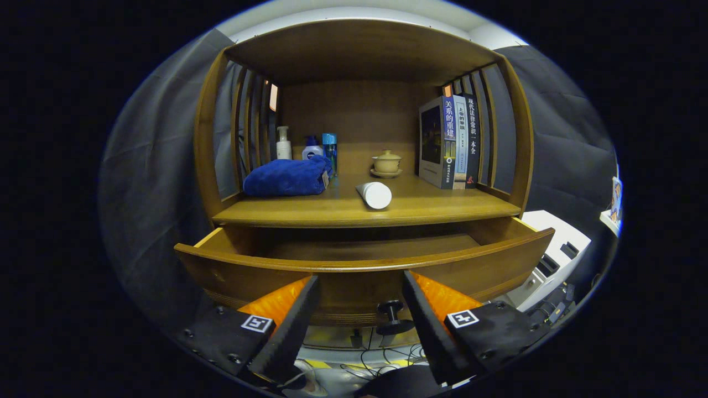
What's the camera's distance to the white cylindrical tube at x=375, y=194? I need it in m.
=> 0.25 m
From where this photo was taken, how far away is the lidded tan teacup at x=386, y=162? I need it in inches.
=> 18 in
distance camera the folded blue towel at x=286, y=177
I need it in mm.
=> 321 mm
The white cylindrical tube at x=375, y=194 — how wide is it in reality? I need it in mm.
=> 41 mm
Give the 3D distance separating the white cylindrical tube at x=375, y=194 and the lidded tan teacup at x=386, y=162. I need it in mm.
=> 252 mm
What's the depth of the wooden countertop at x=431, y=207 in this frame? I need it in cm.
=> 27 cm
